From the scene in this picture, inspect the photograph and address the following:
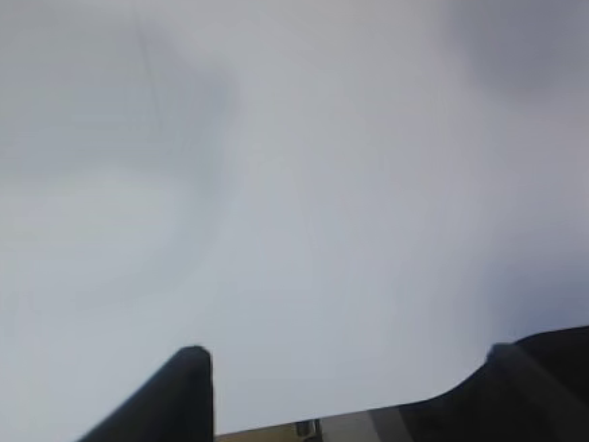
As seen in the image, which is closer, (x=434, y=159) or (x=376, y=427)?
(x=434, y=159)

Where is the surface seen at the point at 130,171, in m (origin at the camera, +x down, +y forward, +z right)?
(-0.022, 0.302, -0.073)

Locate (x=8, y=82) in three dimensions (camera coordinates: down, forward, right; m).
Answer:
(-0.059, 0.294, -0.122)

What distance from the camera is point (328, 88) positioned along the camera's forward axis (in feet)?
0.984

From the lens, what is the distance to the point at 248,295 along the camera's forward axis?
313 mm

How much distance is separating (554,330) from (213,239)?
0.173 m

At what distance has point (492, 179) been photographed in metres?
0.310

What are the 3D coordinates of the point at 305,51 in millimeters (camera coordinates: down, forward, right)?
(-76, 297, 5)

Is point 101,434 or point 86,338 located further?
point 86,338

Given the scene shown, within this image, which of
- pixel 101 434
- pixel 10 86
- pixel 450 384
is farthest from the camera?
pixel 450 384

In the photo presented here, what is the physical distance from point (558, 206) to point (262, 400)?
6.72 inches

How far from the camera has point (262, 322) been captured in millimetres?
315

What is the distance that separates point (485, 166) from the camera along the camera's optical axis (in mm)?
309

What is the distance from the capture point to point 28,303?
0.309 meters

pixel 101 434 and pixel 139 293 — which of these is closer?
pixel 101 434

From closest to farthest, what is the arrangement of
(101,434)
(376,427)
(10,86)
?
(101,434) < (10,86) < (376,427)

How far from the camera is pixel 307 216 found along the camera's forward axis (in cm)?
30.9

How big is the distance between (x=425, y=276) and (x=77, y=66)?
0.602ft

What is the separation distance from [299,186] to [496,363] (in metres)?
0.204

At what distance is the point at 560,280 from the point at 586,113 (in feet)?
0.267

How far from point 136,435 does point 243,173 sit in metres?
0.223

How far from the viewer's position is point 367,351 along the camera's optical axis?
1.051ft

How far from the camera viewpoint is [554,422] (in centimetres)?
8.9
